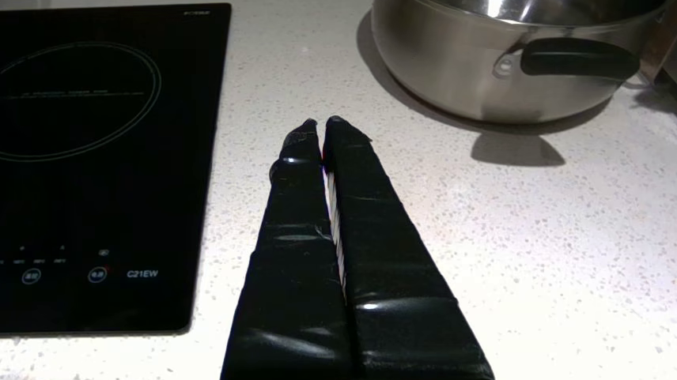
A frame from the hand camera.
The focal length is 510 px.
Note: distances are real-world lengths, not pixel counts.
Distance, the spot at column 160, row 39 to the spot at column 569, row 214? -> Roughly 17.1 inches.
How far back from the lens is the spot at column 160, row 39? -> Roughly 21.3 inches.
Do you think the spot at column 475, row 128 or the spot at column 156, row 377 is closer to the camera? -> The spot at column 156, row 377.
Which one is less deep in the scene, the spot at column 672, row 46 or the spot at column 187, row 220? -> The spot at column 187, row 220.
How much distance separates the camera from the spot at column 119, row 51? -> Roughly 20.5 inches.
